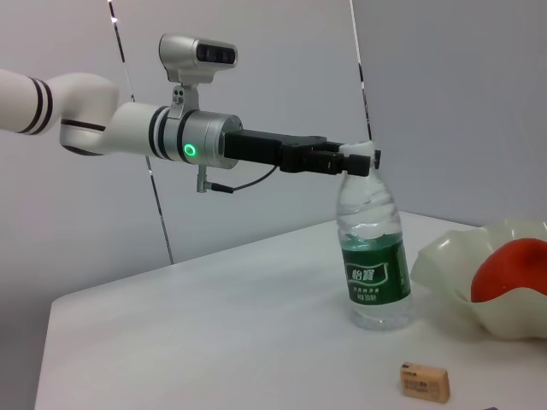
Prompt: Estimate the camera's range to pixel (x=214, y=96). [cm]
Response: 86.4 cm.

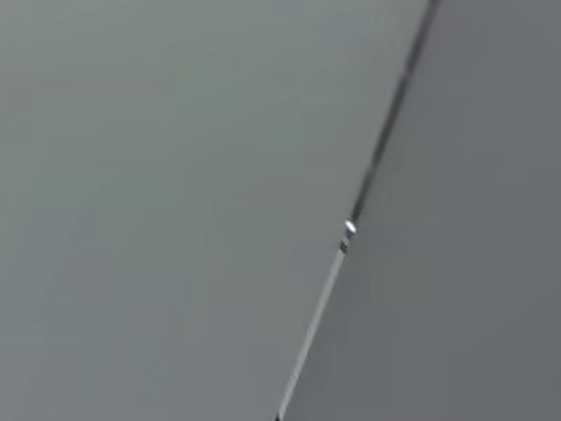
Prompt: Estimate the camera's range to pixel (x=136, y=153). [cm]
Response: 85.4 cm.

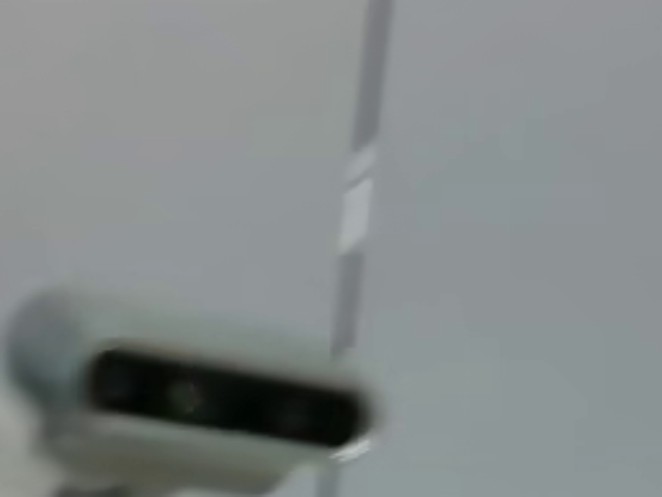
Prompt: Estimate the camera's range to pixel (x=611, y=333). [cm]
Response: 80.2 cm.

